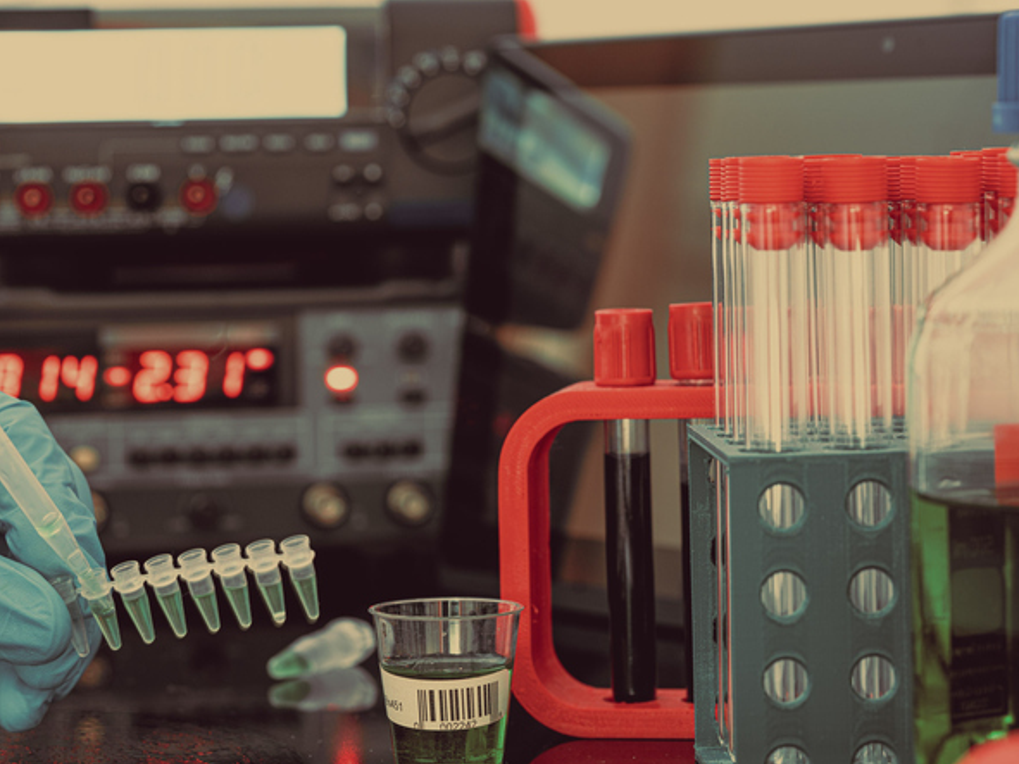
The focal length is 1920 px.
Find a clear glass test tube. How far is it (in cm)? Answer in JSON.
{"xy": [775, 300], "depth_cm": 46.9}
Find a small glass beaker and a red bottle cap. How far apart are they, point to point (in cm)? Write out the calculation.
Small glass beaker: at (447, 682), depth ≈ 48.9 cm
Red bottle cap: at (623, 347), depth ≈ 52.4 cm
Difference across the image ≈ 9.8 cm
Depth difference = 52.4 − 48.9 = 3.5 cm
Straight-line distance = √(difference across the image² + depth difference²) = √(9.8² + 3.5²) = 10.4 cm
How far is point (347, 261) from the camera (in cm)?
78.1
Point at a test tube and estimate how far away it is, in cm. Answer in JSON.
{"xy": [688, 375], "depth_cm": 52.3}
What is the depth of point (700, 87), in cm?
69.9
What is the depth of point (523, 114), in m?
0.74
